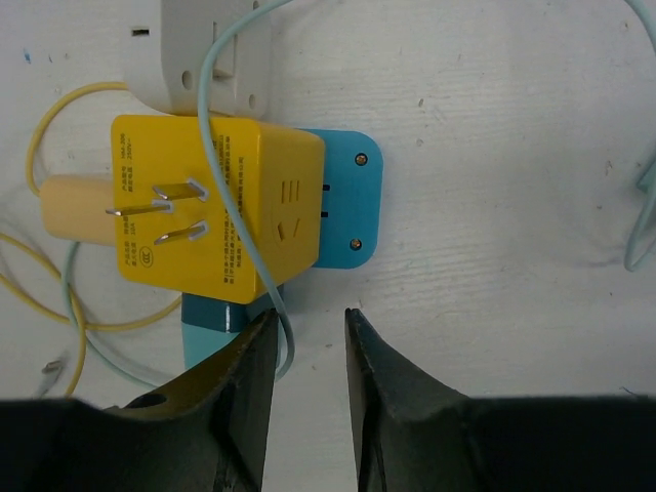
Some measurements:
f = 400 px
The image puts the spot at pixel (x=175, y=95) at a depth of 0.13m.
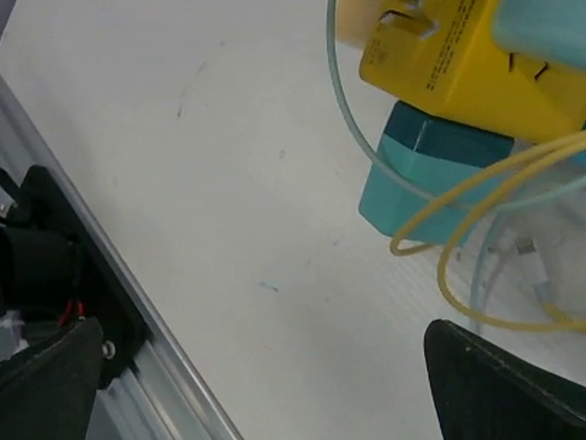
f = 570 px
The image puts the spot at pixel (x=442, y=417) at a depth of 0.13m.
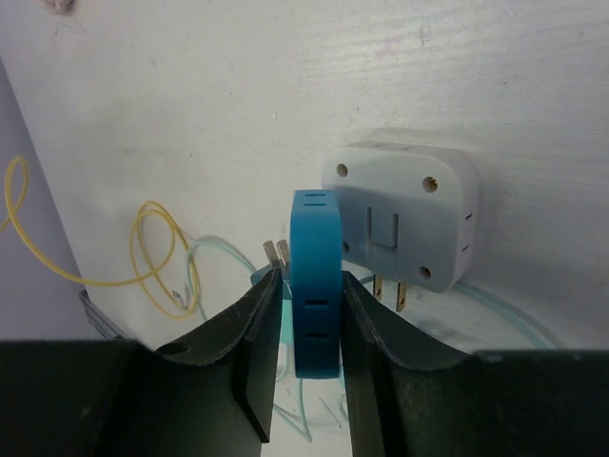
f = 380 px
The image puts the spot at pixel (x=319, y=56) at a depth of 0.17m.
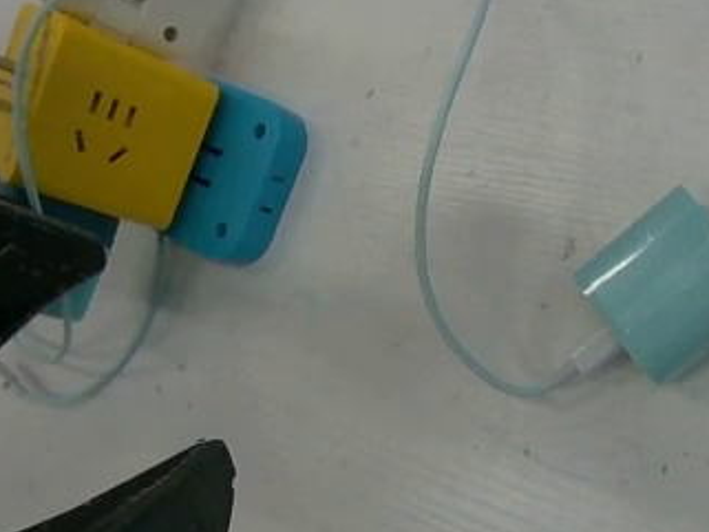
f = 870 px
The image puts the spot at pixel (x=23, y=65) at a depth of 0.31m.
